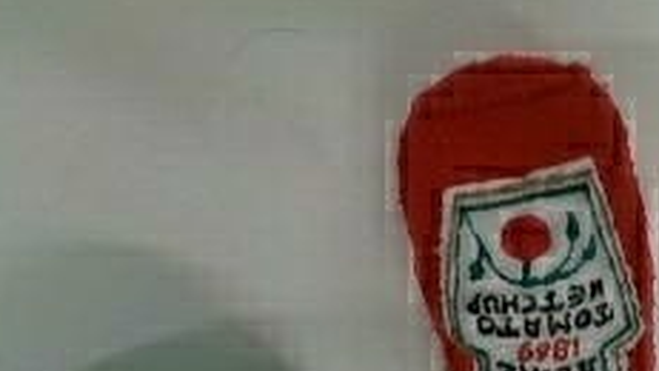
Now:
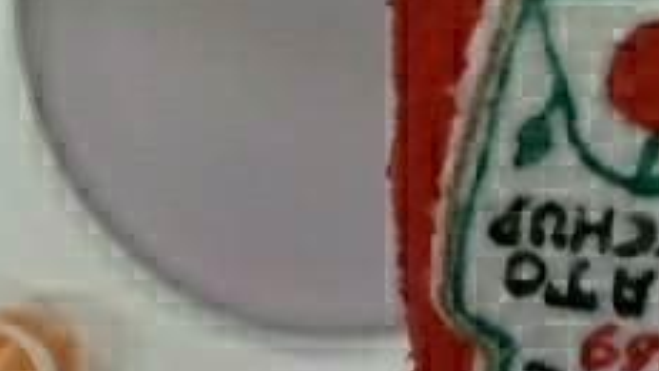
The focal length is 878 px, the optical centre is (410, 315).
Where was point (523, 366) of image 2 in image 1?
moved
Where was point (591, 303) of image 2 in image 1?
moved
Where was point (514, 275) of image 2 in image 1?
moved
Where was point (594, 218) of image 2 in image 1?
moved
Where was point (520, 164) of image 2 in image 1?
moved
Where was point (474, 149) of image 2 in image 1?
moved
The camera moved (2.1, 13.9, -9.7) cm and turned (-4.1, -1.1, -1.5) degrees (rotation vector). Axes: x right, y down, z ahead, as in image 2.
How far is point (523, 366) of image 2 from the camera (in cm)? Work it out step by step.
Same point in image 1: it moved, so can't triangulate
Depth ~ 13.3 cm
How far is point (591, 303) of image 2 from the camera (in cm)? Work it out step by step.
Same point in image 1: it moved, so can't triangulate
Depth ~ 12.9 cm
